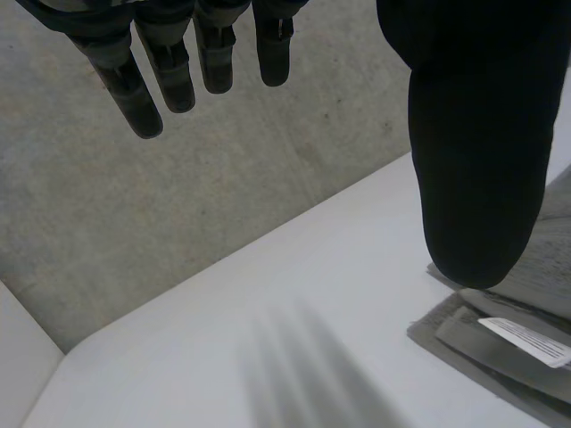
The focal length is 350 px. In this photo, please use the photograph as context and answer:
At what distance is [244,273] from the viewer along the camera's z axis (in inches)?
23.05

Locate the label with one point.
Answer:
(526,339)

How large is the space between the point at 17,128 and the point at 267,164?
0.426m

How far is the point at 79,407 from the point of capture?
44.2 cm

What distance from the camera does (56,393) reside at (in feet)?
1.671

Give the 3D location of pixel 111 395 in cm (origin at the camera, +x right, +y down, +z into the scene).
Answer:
(-21.6, 22.2, 43.0)

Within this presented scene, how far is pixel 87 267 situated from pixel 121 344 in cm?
17.4

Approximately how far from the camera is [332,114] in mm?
706

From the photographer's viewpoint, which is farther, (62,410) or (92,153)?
(92,153)

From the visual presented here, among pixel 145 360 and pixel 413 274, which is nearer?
pixel 413 274

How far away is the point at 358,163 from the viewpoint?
0.741 m

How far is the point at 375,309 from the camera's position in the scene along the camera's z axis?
1.141 ft

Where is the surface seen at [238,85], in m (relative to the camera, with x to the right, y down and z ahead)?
(-0.089, -0.245, 0.649)

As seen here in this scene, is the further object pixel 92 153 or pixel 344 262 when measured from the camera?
pixel 92 153

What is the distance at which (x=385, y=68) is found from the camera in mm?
716

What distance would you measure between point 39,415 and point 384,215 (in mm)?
564

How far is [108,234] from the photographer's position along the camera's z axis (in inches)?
25.28

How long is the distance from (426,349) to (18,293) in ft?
2.252
